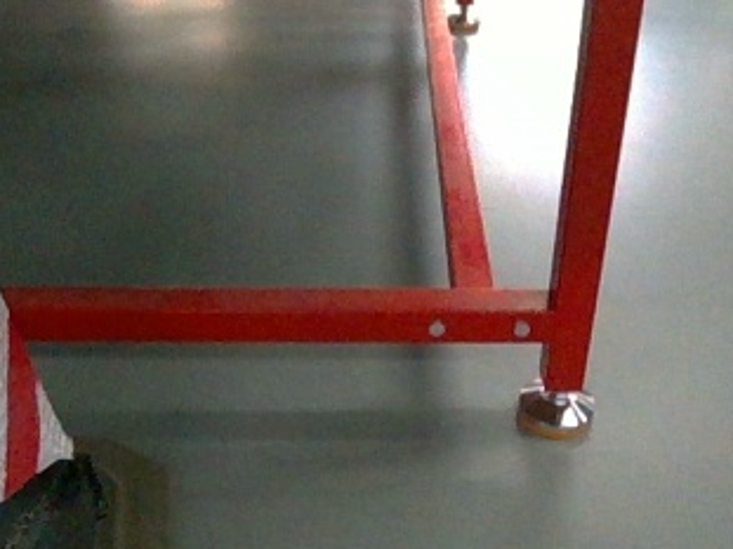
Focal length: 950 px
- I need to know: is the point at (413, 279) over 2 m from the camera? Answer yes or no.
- No
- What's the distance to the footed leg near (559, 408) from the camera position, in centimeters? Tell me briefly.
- The footed leg near (559, 408) appears at a camera distance of 93.8 cm.
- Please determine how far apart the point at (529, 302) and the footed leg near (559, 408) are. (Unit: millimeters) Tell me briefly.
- The distance separating the point at (529, 302) and the footed leg near (559, 408) is roughly 123 mm.
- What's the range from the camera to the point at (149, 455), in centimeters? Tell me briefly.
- Along the camera's viewing axis, the point at (149, 455) is 92.9 cm out.
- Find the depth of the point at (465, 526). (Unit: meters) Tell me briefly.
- The point at (465, 526) sits 0.850 m from the camera.
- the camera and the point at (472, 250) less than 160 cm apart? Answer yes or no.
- Yes
